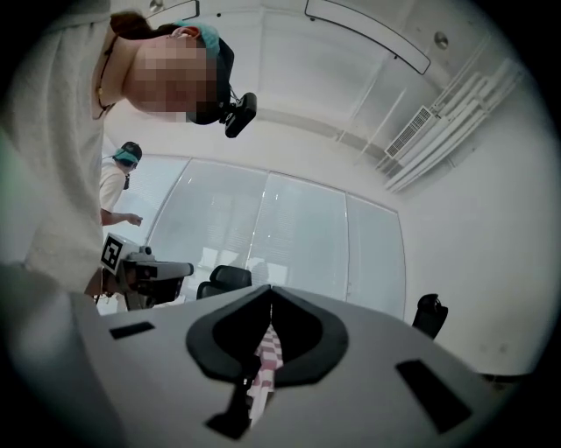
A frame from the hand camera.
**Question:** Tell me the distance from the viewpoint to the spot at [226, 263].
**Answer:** 1.16 metres.

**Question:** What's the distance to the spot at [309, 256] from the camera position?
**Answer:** 1.31 metres.

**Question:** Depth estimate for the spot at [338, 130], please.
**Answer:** 1.89 metres.

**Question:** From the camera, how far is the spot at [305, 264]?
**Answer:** 1.27 metres.

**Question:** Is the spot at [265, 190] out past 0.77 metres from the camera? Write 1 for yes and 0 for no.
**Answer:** 1

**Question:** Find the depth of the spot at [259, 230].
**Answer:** 1.33 metres.

